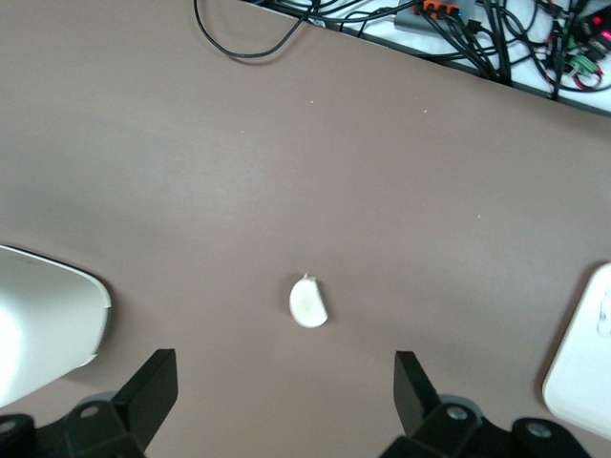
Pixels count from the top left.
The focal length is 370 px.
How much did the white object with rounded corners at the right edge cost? The photo doesn't show what it cost.
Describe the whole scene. A small white piece with a rounded side lies on a plain brownish surface, with larger white objects partly in view at the left and right edges. Black gripper fingers reach in from the bottom. Black cables and some electronics, including orange parts and a red light, are at the top right.
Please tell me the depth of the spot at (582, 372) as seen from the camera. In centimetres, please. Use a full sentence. The spot at (582, 372) sits 49.5 centimetres from the camera.
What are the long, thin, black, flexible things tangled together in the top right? Cables
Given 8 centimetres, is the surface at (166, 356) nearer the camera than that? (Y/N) N
